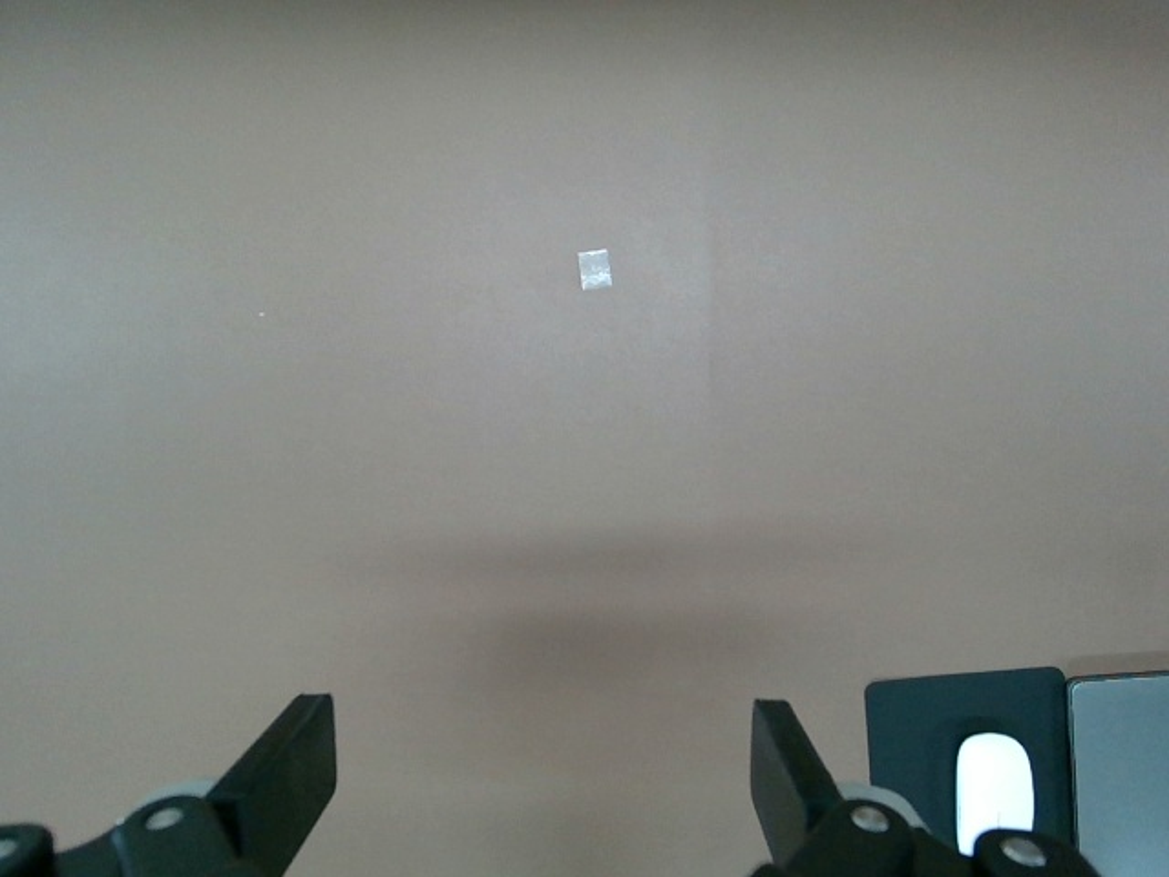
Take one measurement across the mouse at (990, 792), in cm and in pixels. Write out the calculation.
Real size ≈ 6.0 cm
Opposite edges: (956, 792), (1032, 792)
Size in the image = 1032 - 956 = 76 px
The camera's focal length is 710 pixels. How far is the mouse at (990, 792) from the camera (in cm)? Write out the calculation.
Depth = focal length · real size / size in the image = 710 · 6.0 / 76 = 56.1 cm
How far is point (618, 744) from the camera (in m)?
0.605
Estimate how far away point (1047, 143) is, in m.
0.543
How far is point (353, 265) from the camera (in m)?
0.582
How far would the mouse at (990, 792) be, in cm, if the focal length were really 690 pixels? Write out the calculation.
Depth = focal length · real size / size in the image = 690 · 6.0 / 76 = 54.5 cm
